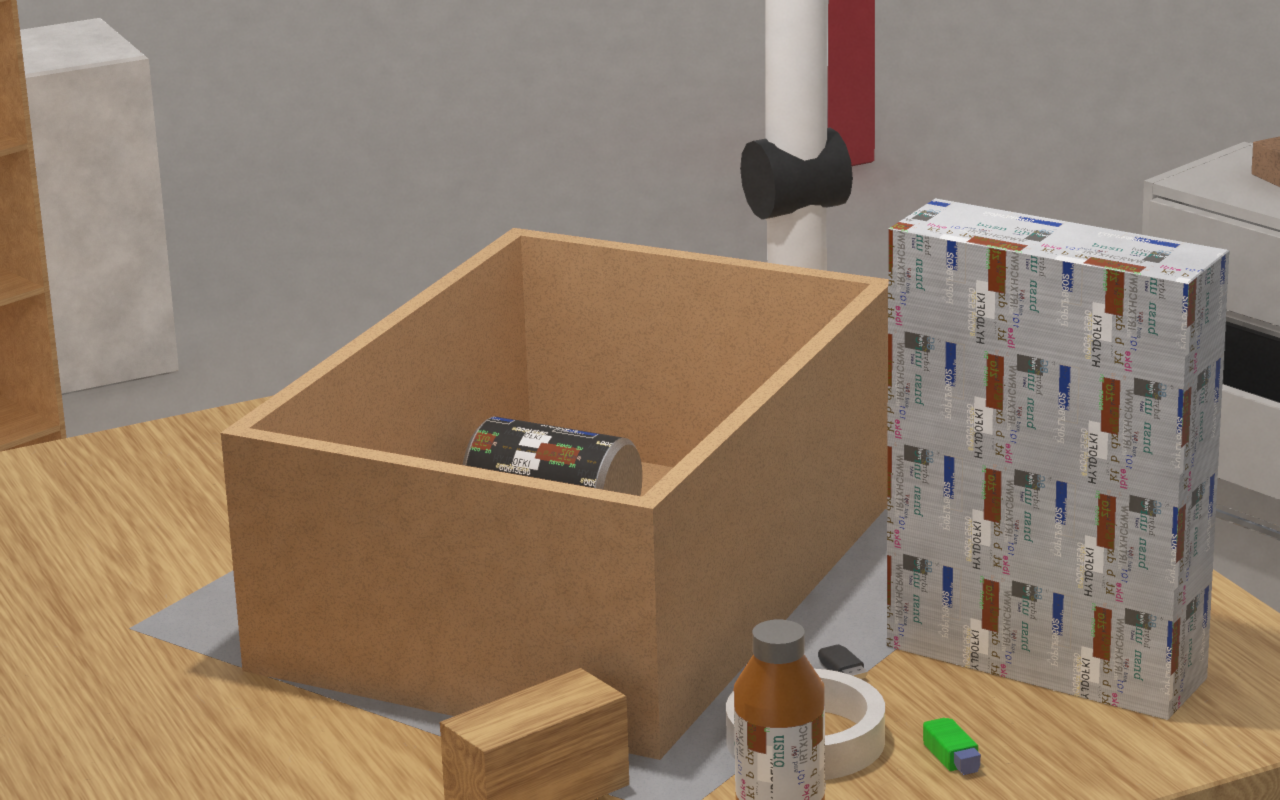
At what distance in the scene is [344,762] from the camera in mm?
1848

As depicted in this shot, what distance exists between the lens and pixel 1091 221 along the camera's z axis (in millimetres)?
4496

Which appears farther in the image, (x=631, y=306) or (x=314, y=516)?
(x=631, y=306)

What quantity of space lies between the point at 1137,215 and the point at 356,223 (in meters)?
1.180

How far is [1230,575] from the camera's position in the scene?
3.086 m

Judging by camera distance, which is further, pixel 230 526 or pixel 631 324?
pixel 631 324

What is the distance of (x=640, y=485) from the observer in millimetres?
2130

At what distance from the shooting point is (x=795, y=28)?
221.2cm

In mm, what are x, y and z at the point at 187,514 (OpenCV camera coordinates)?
(-328, 83, 2182)

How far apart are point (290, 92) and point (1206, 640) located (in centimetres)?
351.1

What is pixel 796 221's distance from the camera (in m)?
2.274

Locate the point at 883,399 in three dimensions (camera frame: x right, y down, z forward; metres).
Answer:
(0.171, 0.000, 2.118)

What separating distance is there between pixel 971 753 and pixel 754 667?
0.540 ft

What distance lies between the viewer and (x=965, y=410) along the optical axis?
1865mm

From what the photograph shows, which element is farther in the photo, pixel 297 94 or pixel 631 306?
pixel 297 94

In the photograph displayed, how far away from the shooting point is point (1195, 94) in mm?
5047

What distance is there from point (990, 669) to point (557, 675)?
0.285 meters
